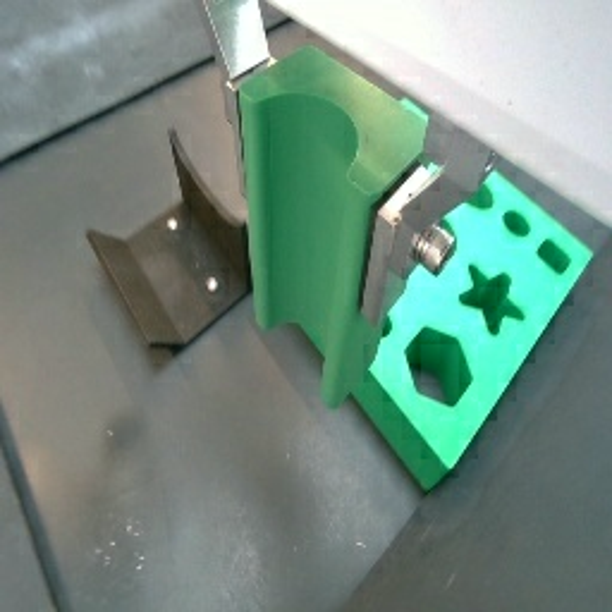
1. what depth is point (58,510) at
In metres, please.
0.280 metres
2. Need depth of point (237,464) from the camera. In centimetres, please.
30.0 centimetres
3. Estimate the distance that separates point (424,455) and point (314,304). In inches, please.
6.1 inches
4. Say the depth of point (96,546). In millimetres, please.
270 millimetres
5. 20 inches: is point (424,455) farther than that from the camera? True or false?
False
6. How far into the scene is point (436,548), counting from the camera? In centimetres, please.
25.0 centimetres
